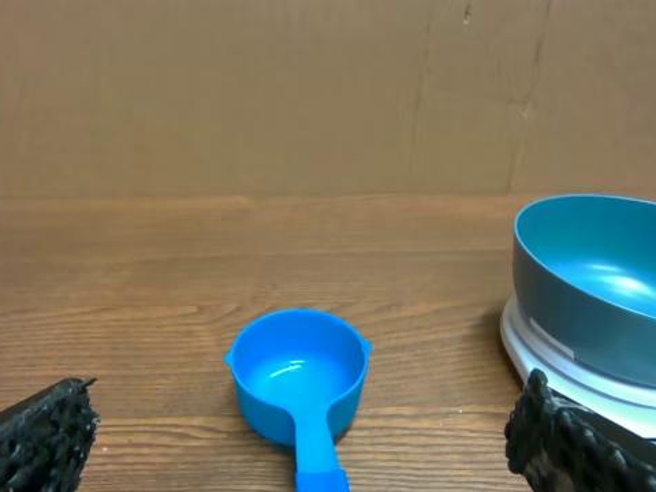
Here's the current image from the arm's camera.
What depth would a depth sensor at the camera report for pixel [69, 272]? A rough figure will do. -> Approximately 0.44 m
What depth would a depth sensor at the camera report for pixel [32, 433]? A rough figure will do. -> Approximately 0.07 m
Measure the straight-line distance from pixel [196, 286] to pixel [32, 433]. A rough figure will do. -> Approximately 0.36 m
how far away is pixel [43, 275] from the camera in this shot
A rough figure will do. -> Approximately 0.43 m
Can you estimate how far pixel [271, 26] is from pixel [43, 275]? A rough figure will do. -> Approximately 0.37 m
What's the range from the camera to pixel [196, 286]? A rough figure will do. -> Approximately 0.42 m
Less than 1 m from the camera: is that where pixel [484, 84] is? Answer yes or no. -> Yes
